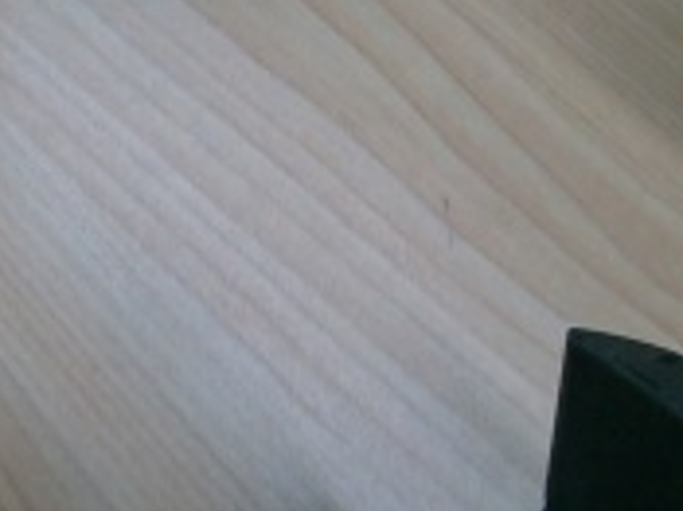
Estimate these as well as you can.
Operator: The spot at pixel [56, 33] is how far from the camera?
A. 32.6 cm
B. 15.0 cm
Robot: B.
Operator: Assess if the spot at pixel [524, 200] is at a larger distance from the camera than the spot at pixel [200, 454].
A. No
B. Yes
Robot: B.
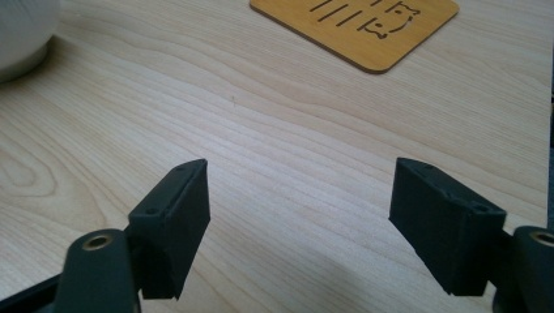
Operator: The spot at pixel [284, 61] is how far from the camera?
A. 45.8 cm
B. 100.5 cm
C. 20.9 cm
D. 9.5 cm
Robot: C.
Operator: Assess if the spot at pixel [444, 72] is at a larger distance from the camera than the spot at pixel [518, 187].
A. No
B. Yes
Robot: B.
